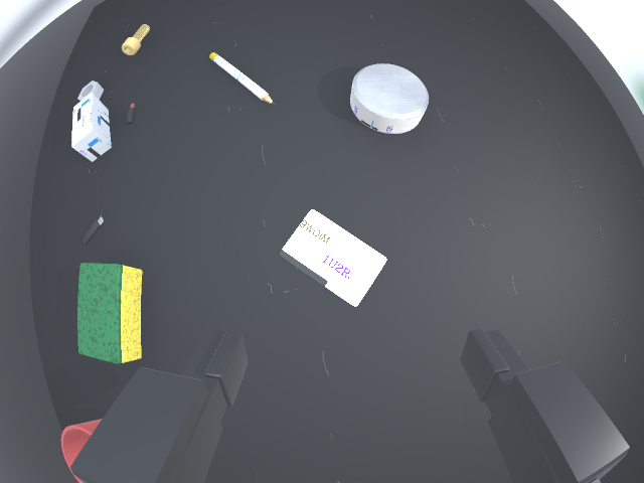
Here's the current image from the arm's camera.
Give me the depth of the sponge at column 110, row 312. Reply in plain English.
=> Around 20.1 cm.
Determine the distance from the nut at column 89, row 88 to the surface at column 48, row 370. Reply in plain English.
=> Best guess: 43.1 cm.
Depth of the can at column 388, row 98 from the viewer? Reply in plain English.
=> Around 25.7 cm.
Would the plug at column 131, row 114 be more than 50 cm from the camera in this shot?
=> no
